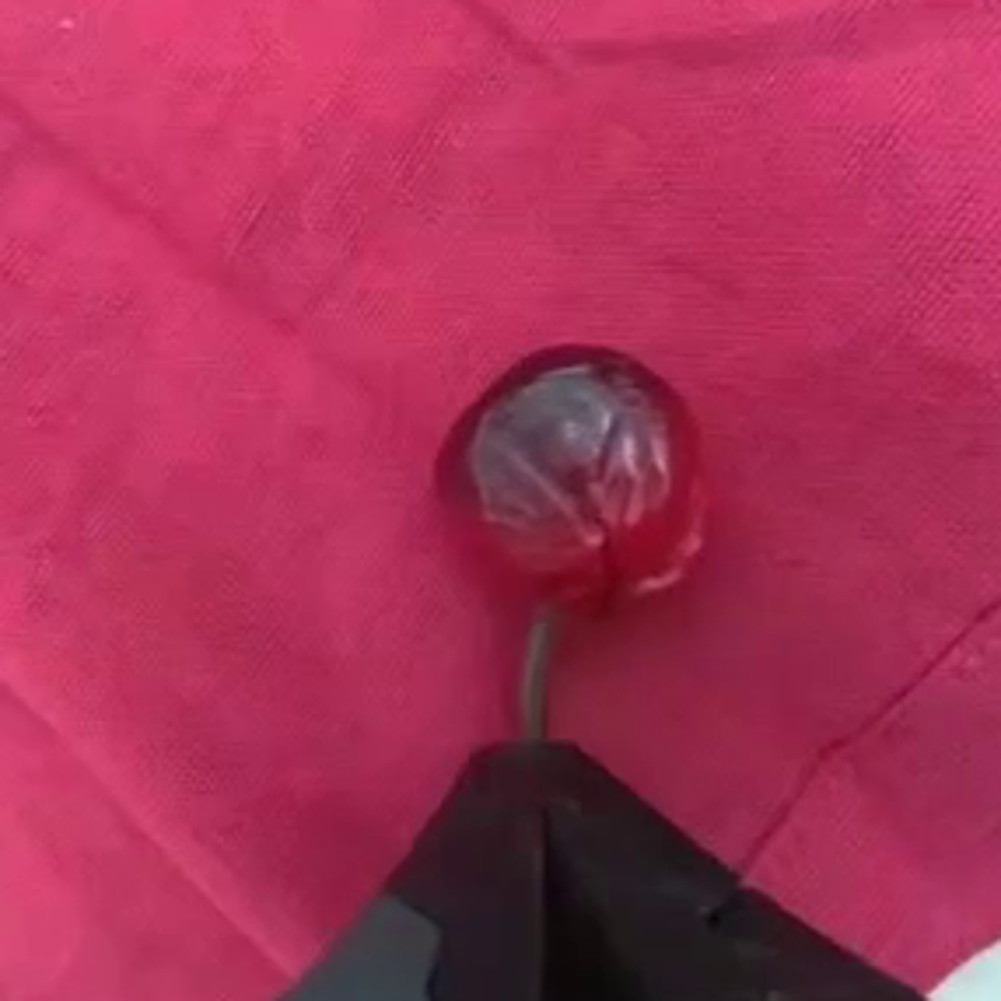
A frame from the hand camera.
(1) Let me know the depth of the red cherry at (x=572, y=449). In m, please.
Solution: Roughly 0.091 m
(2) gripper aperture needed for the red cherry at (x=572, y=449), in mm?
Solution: Roughly 22 mm
